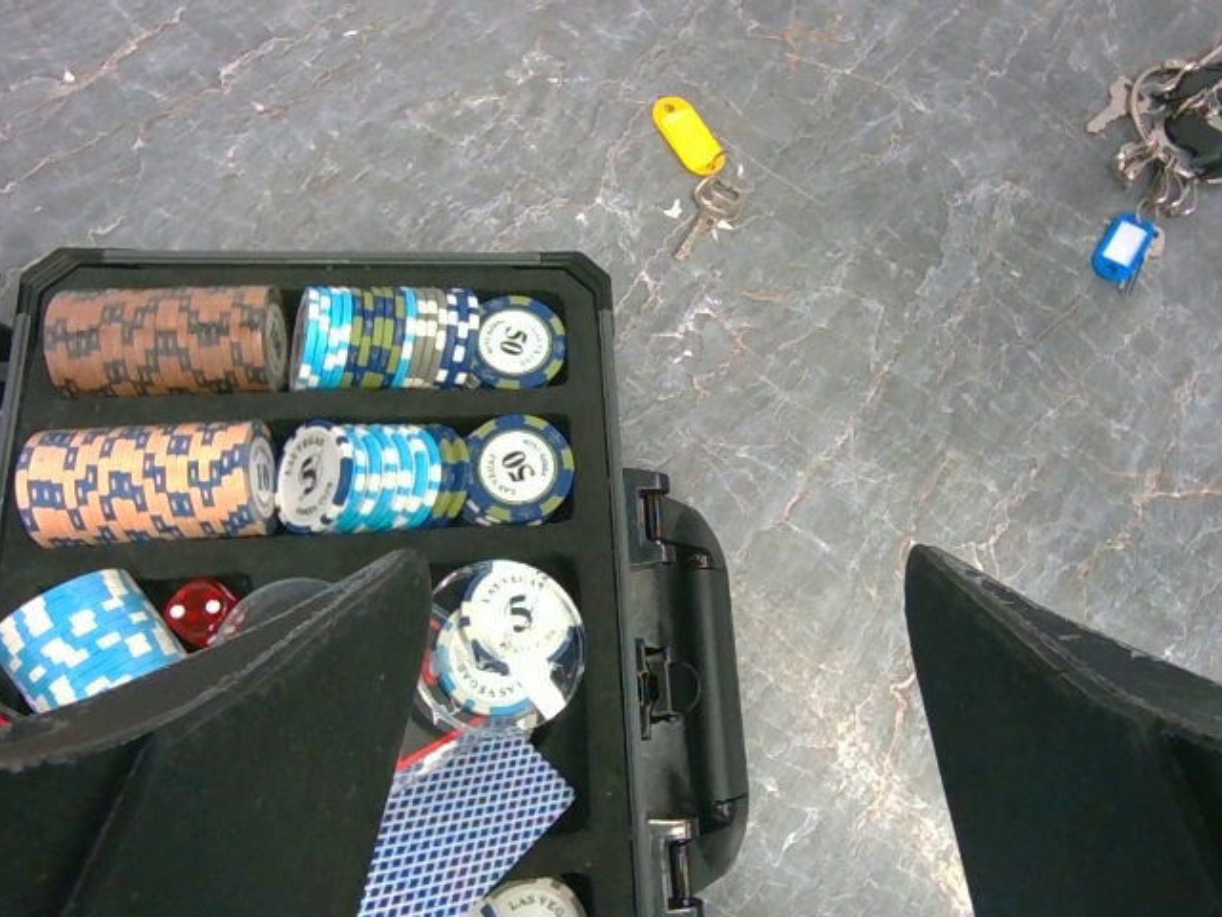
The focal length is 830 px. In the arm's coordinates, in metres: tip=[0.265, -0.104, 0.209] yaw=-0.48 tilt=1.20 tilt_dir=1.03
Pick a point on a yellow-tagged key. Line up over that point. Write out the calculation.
Yellow-tagged key: at (686, 132)
Going straight down, the gripper lands at: (601, 642)
Offset right in the picture ≈ 0.040 m
Offset up in the picture ≈ 0.255 m
Picture right, in the arm's axes = (cos(yaw), sin(yaw)) = (cos(-0.48), sin(-0.48)) = (0.887, -0.462)
Picture up, in the arm's axes = (-sin(yaw), cos(yaw)) = (0.462, 0.887)
Move = offset right × picture right + offset up × picture up = 0.040 × (0.887, -0.462) + 0.255 × (0.462, 0.887) = (0.153, 0.208) m
Target = tip + move = (0.265, -0.104) + (0.153, 0.208) = (0.418, 0.104) m
Length of the move = √(0.153² + 0.208²) = 0.258 m
Already lined up (within 0.02 m)? 0.258 ≥ 0.02, so no
